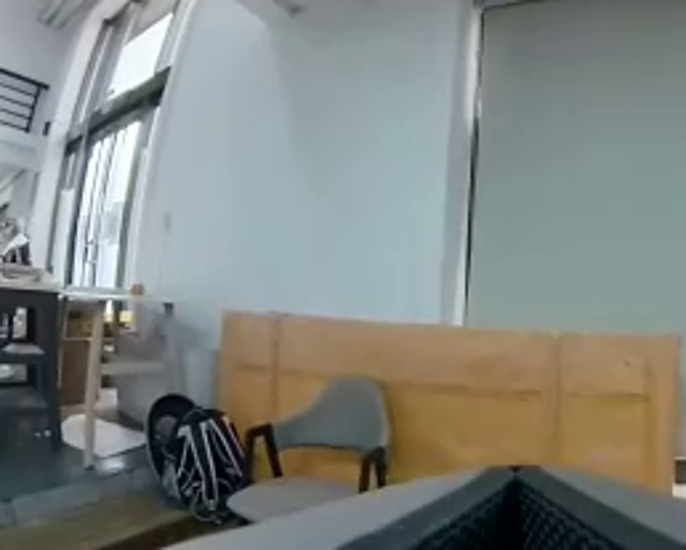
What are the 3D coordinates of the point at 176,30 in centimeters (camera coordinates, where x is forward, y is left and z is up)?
(388.3, 183.2, 238.3)

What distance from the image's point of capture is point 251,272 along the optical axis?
2.16 m

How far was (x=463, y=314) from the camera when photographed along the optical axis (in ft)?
5.36

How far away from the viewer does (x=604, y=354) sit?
3.489 feet

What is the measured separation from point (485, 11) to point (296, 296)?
5.432 feet

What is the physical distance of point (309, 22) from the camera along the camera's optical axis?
213.8 cm

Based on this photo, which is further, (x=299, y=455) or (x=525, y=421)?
(x=299, y=455)

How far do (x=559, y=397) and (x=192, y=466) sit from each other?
1462mm

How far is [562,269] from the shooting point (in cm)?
138.1

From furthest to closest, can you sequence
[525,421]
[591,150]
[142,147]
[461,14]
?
[142,147] → [461,14] → [591,150] → [525,421]

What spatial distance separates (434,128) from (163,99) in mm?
2450

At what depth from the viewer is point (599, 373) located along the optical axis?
1067 millimetres

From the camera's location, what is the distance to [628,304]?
3.972 feet

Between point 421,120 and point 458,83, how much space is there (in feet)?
0.78

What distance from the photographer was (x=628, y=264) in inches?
47.94

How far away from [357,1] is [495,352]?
1904mm

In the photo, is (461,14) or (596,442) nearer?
(596,442)

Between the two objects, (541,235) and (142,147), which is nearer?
(541,235)

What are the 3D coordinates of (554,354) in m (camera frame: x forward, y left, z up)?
(1.165, -0.669, -0.273)

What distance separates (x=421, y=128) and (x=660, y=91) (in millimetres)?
1016

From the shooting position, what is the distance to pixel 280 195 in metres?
2.07

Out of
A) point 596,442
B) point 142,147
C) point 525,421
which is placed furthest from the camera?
point 142,147

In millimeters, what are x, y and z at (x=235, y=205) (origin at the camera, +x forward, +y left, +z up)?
(2297, 594, 369)
